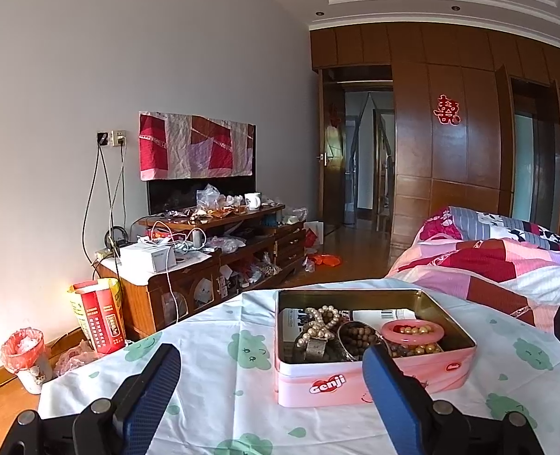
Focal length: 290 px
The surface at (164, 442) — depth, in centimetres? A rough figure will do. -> Its depth is about 15cm.
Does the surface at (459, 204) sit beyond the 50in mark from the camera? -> Yes
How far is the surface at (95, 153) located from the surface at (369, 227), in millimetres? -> Best guess: 3702mm.
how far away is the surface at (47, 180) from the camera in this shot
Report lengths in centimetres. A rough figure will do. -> Looks like 98cm.
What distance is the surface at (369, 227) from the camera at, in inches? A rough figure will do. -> About 162in.
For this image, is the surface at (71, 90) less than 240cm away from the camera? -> Yes
